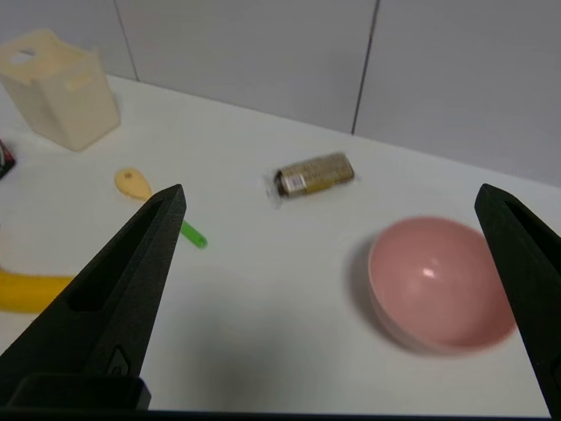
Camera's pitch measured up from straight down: 41 degrees
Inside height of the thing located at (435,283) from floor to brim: 5.8 cm
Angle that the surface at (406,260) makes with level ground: 52 degrees
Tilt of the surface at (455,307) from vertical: 75 degrees
